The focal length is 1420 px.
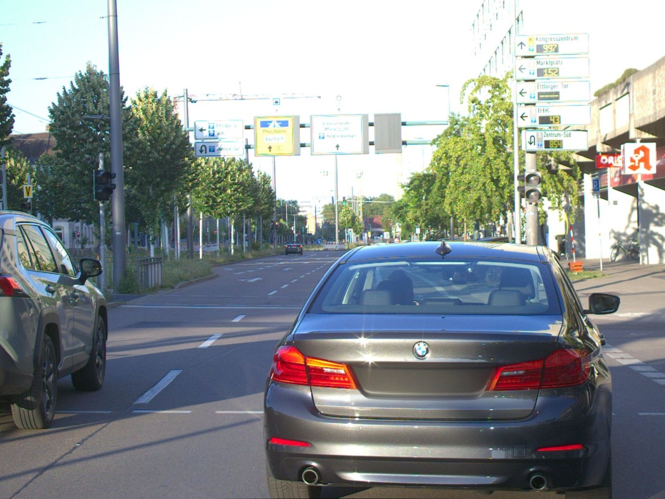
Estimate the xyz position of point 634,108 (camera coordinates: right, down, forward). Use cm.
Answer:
(1079, -499, 5088)

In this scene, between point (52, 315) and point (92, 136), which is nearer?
point (52, 315)

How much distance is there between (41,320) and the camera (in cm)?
1031

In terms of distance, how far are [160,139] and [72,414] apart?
43541 millimetres

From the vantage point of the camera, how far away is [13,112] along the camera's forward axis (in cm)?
2914

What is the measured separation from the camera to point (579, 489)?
6629mm

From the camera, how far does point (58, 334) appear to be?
1102 cm

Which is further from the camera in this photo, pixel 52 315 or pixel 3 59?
pixel 3 59

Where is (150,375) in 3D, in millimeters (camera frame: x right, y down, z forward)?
(-1939, 1330, 15162)

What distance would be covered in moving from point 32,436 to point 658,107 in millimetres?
38487

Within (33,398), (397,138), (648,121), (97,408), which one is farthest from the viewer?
(397,138)

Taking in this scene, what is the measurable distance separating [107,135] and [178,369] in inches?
1179

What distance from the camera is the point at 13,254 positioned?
10294 mm

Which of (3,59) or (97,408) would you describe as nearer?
(97,408)

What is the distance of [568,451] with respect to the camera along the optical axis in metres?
6.54

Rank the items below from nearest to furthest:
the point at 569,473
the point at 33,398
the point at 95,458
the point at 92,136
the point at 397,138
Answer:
the point at 569,473 → the point at 95,458 → the point at 33,398 → the point at 92,136 → the point at 397,138

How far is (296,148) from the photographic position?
68.2 m

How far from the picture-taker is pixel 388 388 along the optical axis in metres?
6.83

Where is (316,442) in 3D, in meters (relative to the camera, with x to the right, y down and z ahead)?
(-0.08, 0.90, 6.68)

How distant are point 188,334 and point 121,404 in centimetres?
895

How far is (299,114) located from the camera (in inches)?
2688

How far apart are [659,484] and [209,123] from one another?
60.5 meters

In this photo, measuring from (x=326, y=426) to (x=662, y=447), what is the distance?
4.44 meters
